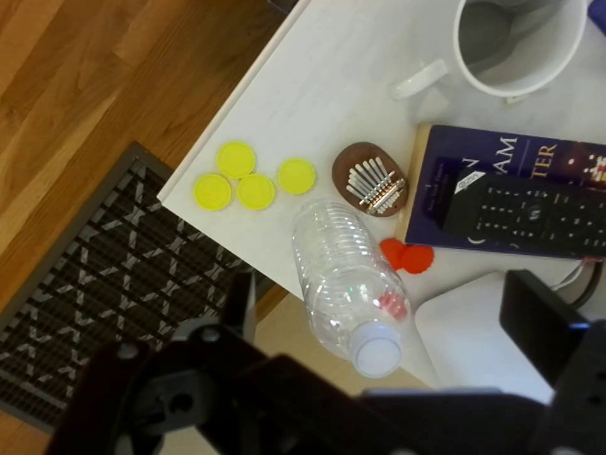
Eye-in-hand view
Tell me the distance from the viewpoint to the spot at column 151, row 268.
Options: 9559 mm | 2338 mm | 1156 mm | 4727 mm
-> 1156 mm
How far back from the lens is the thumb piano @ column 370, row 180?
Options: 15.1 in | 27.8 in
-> 15.1 in
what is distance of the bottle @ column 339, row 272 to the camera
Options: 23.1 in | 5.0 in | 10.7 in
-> 10.7 in
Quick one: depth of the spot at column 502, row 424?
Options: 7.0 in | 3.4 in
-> 3.4 in
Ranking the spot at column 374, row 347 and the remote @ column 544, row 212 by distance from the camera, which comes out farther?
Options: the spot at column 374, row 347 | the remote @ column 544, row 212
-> the remote @ column 544, row 212
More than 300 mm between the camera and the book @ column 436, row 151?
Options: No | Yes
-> Yes
